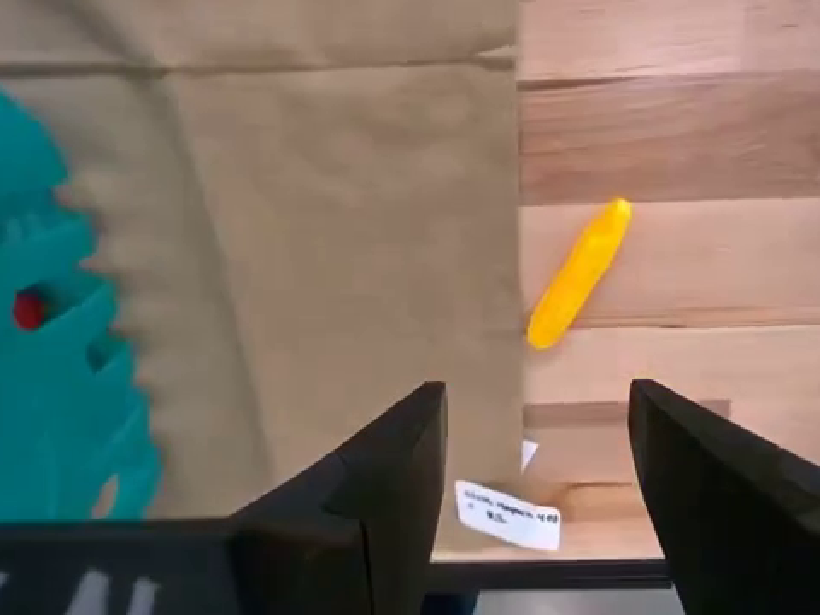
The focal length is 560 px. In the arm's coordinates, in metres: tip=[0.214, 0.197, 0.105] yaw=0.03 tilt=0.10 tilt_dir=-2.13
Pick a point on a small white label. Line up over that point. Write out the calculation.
Small white label: at (508, 511)
Where the gripper would land: (534, 226)
Offset right in the picture ≈ -0.007 m
Offset up in the picture ≈ -0.136 m
Picture right, in the arm's axes = (cos(yaw), sin(yaw)) = (cos(0.03), sin(0.03)) = (1.000, 0.030)
Picture up, in the arm's axes = (-sin(yaw), cos(yaw)) = (-0.030, 1.000)
Move = offset right * picture right + offset up * picture up = -0.007 * (1.000, 0.030) + (-0.136) * (-0.030, 1.000) = (-0.003, -0.136) m
New position = tip + move = (0.214, 0.197) + (-0.003, -0.136) = (0.211, 0.061) m
Length of the move = sqrt((-0.003)^2 + (-0.136)^2) = 0.136 m
Lined up already (within 0.02 m)? 0.136 >= 0.02, so no
